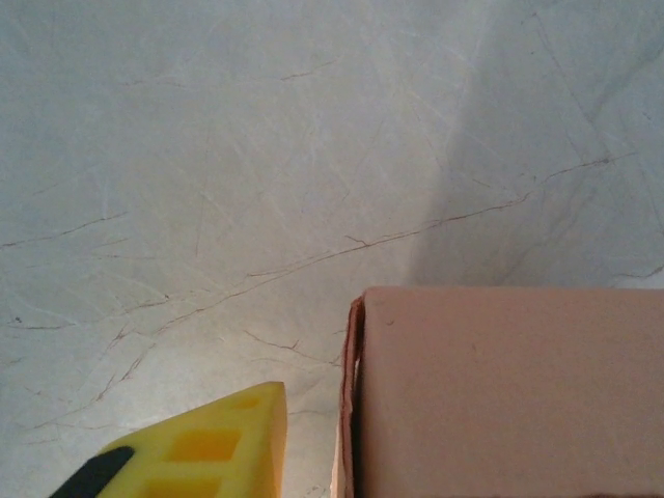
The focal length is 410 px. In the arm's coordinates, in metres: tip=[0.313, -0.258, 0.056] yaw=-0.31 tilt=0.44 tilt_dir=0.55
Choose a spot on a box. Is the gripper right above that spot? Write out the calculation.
Box: pixel (460, 424)
Where the gripper would land: (294, 349)
Offset right in the image ≈ 0.005 m
Offset up in the image ≈ 0.016 m (measured in the arm's xy plane; from this camera angle, the point appears below the landing spot)
Image right, in the arm's axes = (cos(yaw), sin(yaw)) = (cos(-0.31), sin(-0.31)) = (0.952, -0.305)
Image up, in the arm's axes = (-sin(yaw), cos(yaw)) = (0.305, 0.952)
Move = offset right * image right + offset up * image up = 0.005 * (0.952, -0.305) + 0.016 * (0.305, 0.952) = (0.010, 0.014) m
Goal = tip + move = (0.313, -0.258) + (0.010, 0.014) = (0.323, -0.244) m
Length of the move = sqrt(0.010^2 + 0.014^2) = 0.017 m
Lined up (within 0.02 m)? 0.017 < 0.02, so yes
